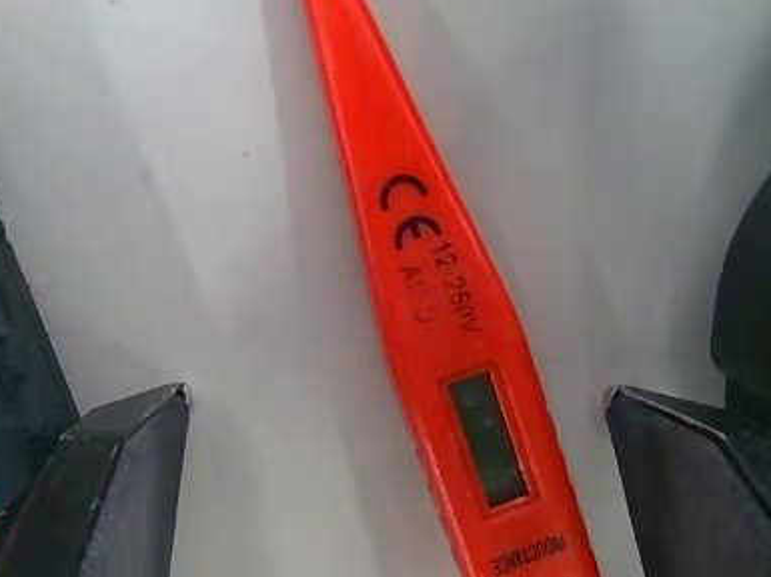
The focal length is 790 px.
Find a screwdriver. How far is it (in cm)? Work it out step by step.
Pixel: (465, 377)
Opposite edges: (381, 331), (506, 289)
Size in pixels = √((506 - 381)² + (331 - 289)²) = 132 px
Physical size ≈ 1.5 cm
Depth = focal length · physical size / size in pixels = 790 · 1.5 / 132 = 9.0 cm
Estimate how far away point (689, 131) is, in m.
0.097
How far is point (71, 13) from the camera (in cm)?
9.1
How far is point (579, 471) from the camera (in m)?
0.108
